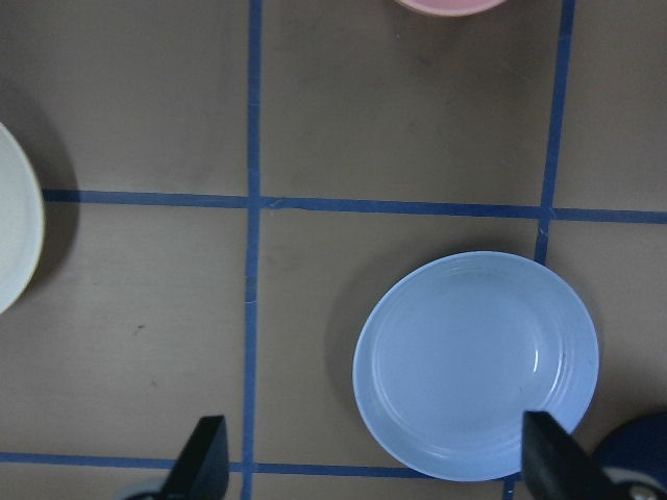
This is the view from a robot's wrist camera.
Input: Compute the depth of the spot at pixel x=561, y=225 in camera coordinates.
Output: 399mm
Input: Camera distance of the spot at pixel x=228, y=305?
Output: 410mm
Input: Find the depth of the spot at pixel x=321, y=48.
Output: 375mm
